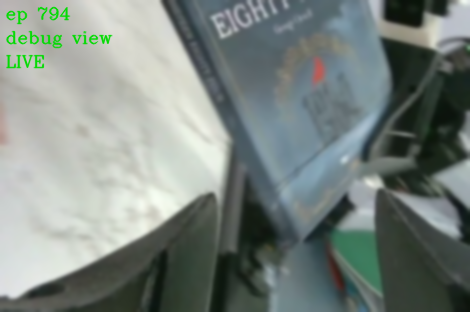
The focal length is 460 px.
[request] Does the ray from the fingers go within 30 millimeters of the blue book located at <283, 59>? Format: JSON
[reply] {"estimate": false}
